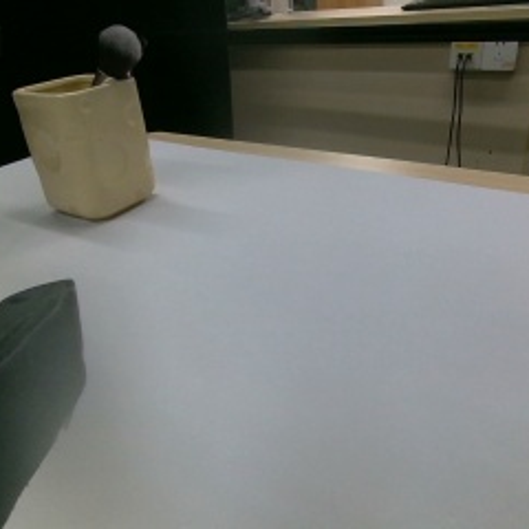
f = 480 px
Can you estimate how wide the cup at 80,117 actually is? No need to be exact. Tell me briefly. roughly 4 in
What's the distance from my viewpoint to the cup at 80,117? No need to be exact. Answer in a sentence. Its depth is about 15 in.
